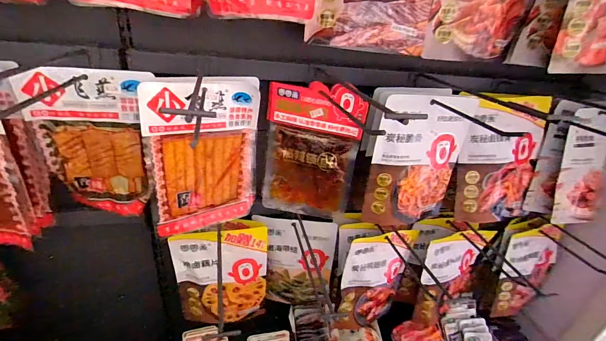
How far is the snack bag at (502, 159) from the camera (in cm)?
62.2
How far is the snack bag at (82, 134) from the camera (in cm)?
47.7
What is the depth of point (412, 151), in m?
0.562
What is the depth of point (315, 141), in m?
0.545
